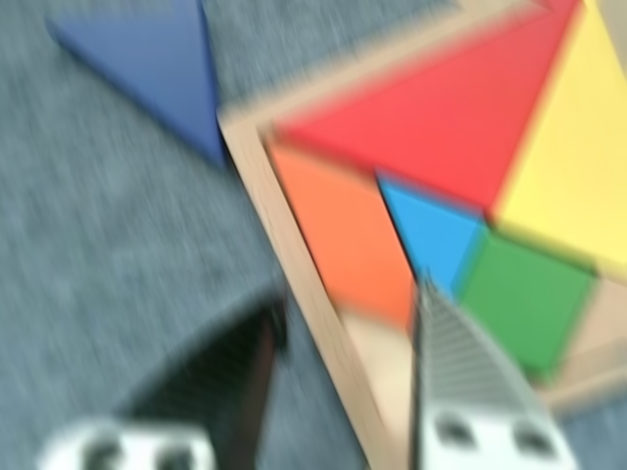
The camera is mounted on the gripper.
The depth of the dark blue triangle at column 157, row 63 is 12.8 cm.
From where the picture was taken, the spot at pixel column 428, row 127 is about 12.5 cm away.
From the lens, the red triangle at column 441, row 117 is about 12.5 cm away.
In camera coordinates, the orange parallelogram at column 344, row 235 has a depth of 12.9 cm.
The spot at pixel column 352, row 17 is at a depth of 13.4 cm.
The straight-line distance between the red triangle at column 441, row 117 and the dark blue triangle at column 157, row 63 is 8.3 cm.
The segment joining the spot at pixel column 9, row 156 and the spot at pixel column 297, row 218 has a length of 9.6 cm.
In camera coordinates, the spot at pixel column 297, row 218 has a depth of 13.0 cm.
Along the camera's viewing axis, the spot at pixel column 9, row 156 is 14.2 cm out.
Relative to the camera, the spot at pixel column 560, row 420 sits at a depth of 14.0 cm.
